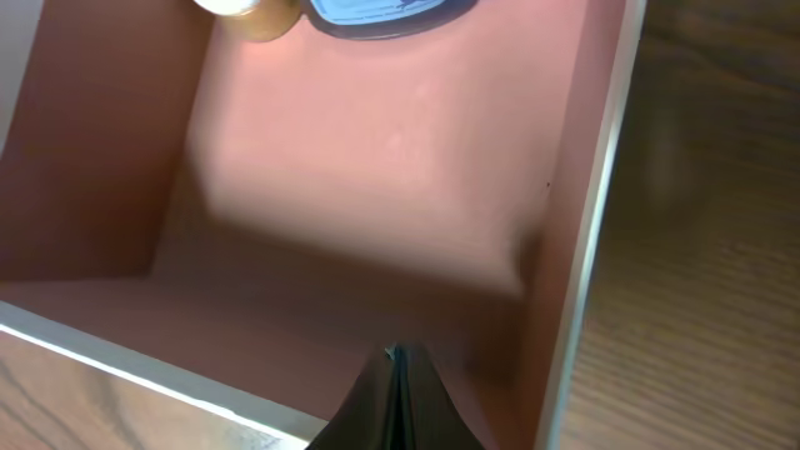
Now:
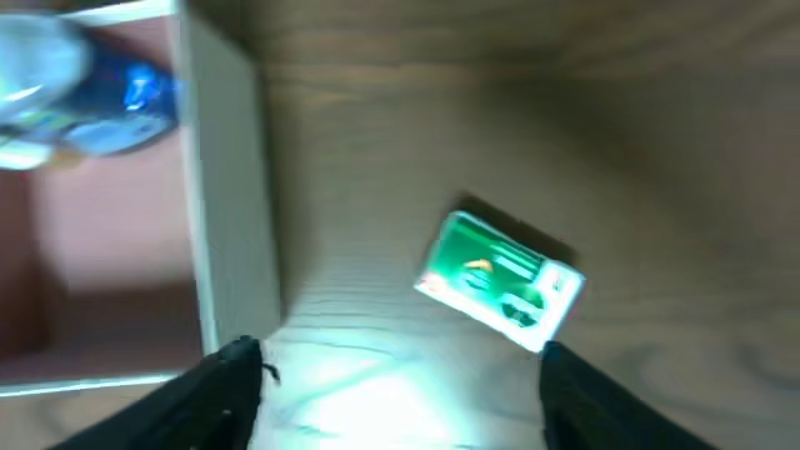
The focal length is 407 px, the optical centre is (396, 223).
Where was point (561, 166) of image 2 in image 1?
out of view
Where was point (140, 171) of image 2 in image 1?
[374, 78]
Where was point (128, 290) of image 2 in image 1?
[285, 244]
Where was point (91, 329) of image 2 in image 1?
[214, 276]
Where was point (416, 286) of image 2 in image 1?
out of view
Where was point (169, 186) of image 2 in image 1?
[410, 115]
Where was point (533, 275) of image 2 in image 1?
out of view
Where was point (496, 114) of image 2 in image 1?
out of view
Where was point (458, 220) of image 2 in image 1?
out of view
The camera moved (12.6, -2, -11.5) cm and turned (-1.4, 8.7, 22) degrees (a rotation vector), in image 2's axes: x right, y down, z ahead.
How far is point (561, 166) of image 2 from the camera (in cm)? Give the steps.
Match in image 1: out of view, so can't triangulate
Estimated depth ≈ 26.9 cm
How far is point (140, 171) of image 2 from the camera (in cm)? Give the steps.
Match in image 1: (374, 78)
Lens distortion: small
With the camera's turn undone = (374, 78) rotated by (1.4, -8.7, -22) degrees = (255, 94)
Parallax in x = 255 - 140 = 115 px
Pixels from centre = 255 - 396 = -141 px
Depth = (focal length · move right - pixels from centre · move ahead) / parallax = (407 · 12.6 - (-141) · (-11.5)) / 115 = (5128.2 - 1621.5) / 115 = 3506.7 / 115 = 30.5 cm
